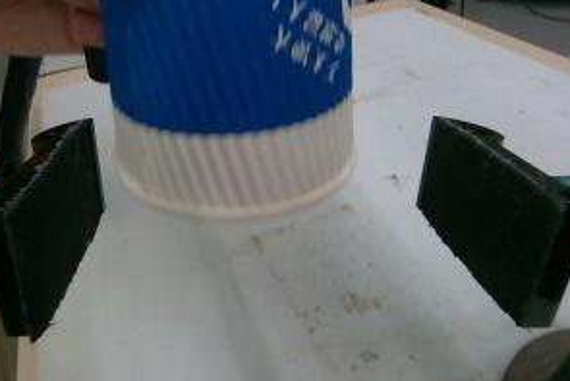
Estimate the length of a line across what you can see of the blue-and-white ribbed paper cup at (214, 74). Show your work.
Physical size ≈ 6.2 cm
Endpoints: (110, 77), (350, 72)
Apparent size = √((350 − 110)² + (77 − 72)²) = 240 px
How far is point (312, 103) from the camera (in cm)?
10.3
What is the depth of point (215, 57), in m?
0.093
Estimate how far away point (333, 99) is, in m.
0.107
